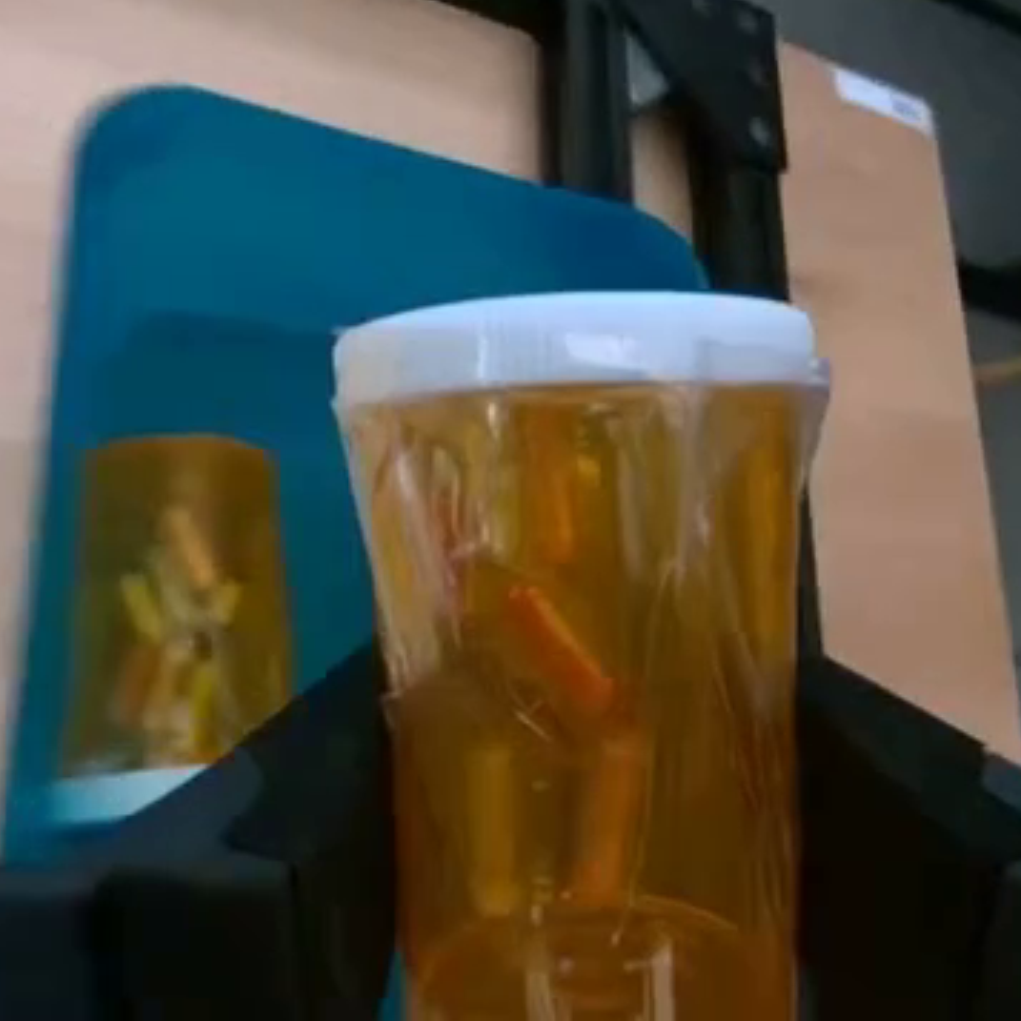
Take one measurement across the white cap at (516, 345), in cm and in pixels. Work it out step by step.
Physical size ≈ 3.8 cm
Edges: (335, 354), (812, 333)
Apparent size = sqrt((812 - 335)^2 + (354 - 333)^2) = 477 px
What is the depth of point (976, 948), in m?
0.06
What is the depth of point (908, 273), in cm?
35.5
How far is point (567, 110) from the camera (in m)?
0.27
